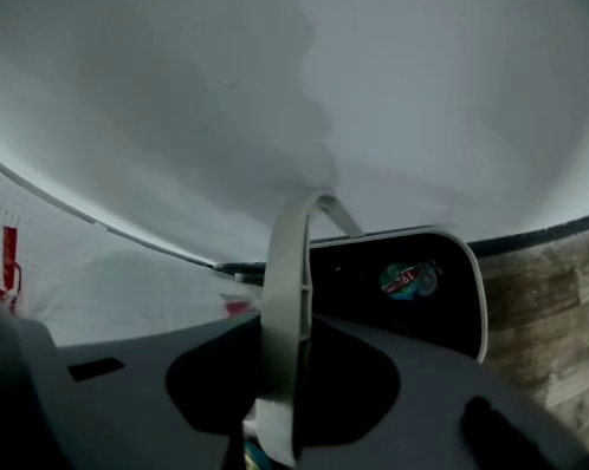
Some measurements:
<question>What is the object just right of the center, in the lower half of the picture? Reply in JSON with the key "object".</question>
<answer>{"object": "dark open container with a pale rim and a colorful round patch inside"}</answer>
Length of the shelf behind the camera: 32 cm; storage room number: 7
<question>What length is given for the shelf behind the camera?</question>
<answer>32 cm</answer>
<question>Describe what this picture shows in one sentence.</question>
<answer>A gripper with dark fingertips is around a curved white handle, next to a dark container with a pale rim, in front of a large white surface with some wood-look floor at the right.</answer>
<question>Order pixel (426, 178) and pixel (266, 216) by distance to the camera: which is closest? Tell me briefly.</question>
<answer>Pixel (426, 178), by the look of it.</answer>
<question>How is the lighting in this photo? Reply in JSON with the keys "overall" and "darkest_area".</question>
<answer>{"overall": "dim", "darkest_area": "bottom"}</answer>
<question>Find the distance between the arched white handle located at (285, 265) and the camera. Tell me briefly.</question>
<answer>Around 88 mm.</answer>
